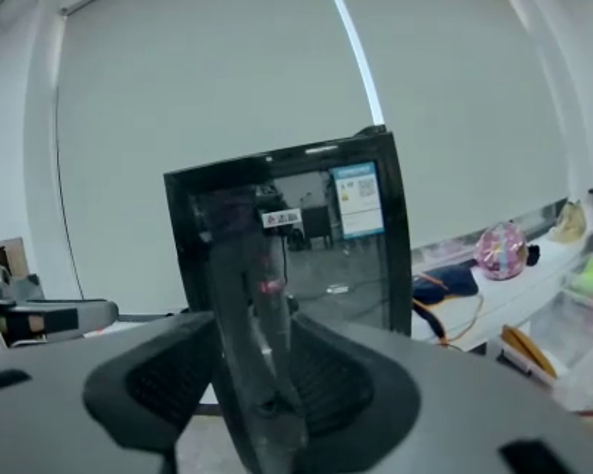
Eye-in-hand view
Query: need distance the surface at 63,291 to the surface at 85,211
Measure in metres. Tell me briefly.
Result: About 0.484 metres, straight-line.
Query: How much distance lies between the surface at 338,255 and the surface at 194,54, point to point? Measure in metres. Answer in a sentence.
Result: It's about 1.111 metres.
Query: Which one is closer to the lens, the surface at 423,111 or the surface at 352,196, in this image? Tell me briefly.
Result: The surface at 352,196, it seems.
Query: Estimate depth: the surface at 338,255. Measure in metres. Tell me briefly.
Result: About 0.353 metres from the camera.
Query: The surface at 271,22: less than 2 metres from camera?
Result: Yes
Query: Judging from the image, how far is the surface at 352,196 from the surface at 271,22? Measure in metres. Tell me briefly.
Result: Approximately 1.062 metres.
